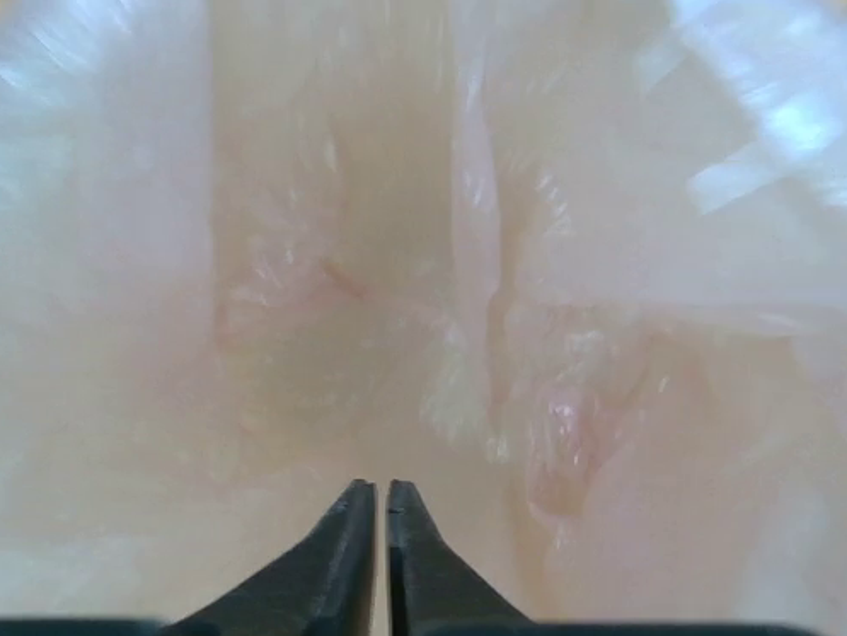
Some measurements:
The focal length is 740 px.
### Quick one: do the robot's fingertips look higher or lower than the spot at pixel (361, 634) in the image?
Higher.

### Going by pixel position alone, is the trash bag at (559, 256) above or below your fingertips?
Above.

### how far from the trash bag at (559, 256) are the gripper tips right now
4.6in.

